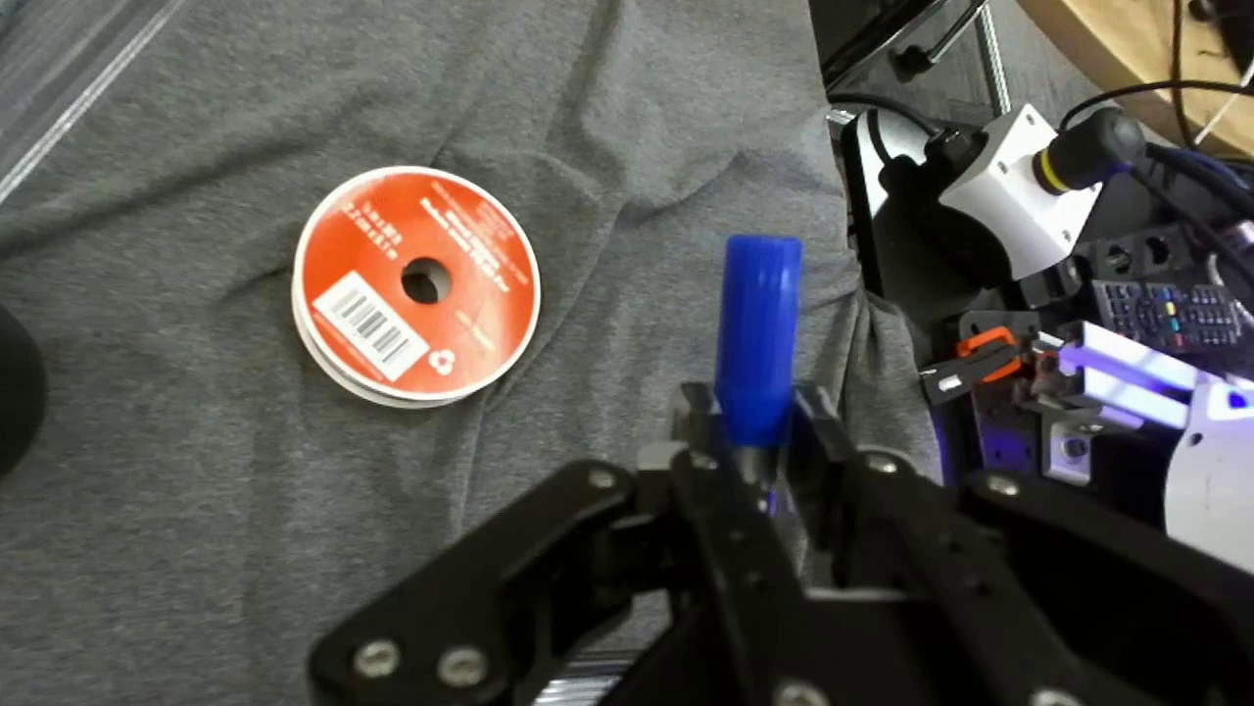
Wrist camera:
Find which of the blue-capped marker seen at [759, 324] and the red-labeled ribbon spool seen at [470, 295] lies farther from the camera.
The red-labeled ribbon spool is the farther one.
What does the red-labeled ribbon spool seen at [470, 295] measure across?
10.0 centimeters wide.
